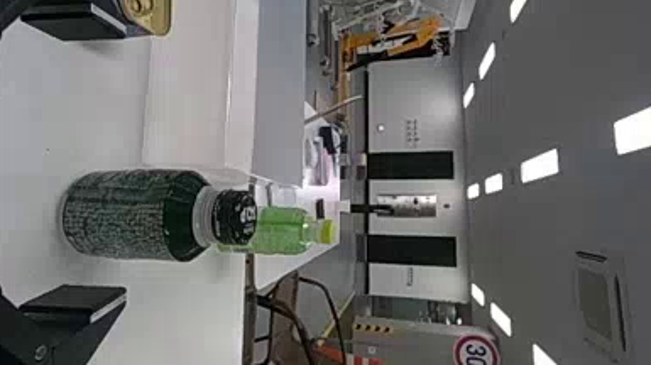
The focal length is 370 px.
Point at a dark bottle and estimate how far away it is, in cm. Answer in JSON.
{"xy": [139, 215], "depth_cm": 23.7}
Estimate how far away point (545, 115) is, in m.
4.152
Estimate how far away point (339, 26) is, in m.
5.340
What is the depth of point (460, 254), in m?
7.082
